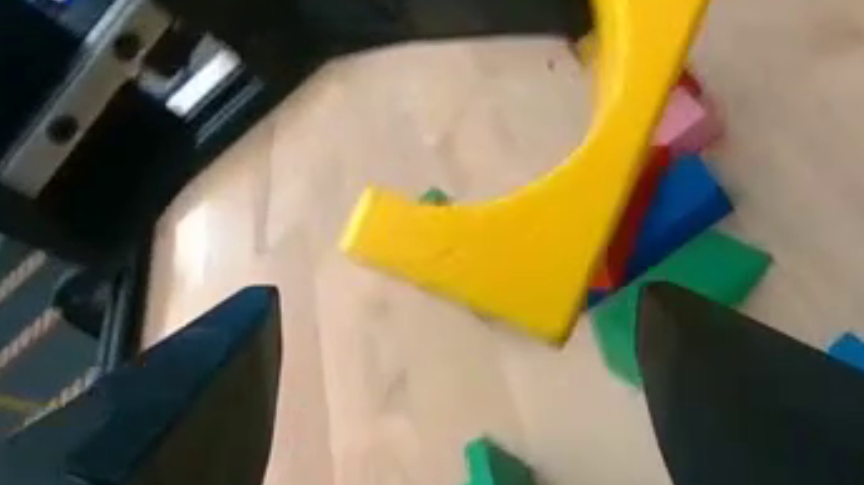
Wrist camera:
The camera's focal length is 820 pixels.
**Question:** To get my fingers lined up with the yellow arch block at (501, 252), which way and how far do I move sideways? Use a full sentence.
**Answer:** To line the gripper up with the yellow arch block at (501, 252), it needs to move 0.3 cm to the right.

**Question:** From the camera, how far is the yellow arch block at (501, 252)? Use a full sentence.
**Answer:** The camera's distance to the yellow arch block at (501, 252) comes out to 9.9 cm.

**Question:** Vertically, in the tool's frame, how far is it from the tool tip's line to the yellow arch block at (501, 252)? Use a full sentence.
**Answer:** Viewed through the wrist-mounted camera, the yellow arch block at (501, 252) is displaced vertically from the gripper's boresight by 1.3 cm up.

